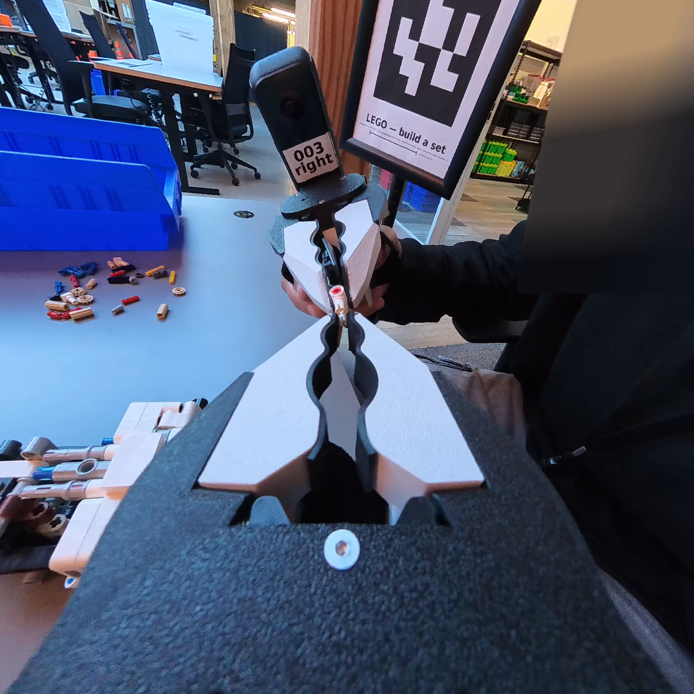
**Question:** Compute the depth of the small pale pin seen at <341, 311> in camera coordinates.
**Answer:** Somewhere near 139 mm.

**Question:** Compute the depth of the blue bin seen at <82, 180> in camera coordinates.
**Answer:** Somewhere near 299 mm.

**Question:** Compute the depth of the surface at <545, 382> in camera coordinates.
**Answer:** Somewhere near 415 mm.

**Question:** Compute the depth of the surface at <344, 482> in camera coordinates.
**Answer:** Somewhere near 195 mm.

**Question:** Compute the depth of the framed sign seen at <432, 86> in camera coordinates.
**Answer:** Somewhere near 434 mm.

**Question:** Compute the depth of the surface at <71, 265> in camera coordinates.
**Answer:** Somewhere near 326 mm.

